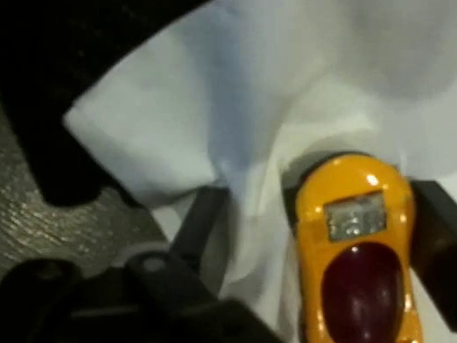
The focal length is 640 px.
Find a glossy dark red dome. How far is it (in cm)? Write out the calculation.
Location: (362, 279)
Opposite edges: (321, 300), (403, 300)
Size in pixels = 403 − 321 = 82 px
Real size ≈ 1.9 cm
Distance = focal length × real size / size in pixels = 640 × 1.9 / 82 = 14.8 cm
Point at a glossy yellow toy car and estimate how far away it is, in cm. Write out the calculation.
Location: (355, 200)
Opposite edges: (299, 262), (409, 256)
Size in pixels = √((409 − 299)² + (262 − 256)²) = 110 px
Real size ≈ 2.6 cm
Distance = focal length × real size / size in pixels = 640 × 2.6 / 110 = 15.1 cm
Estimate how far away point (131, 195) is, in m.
0.159
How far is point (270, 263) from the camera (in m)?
0.167
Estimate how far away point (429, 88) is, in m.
0.159
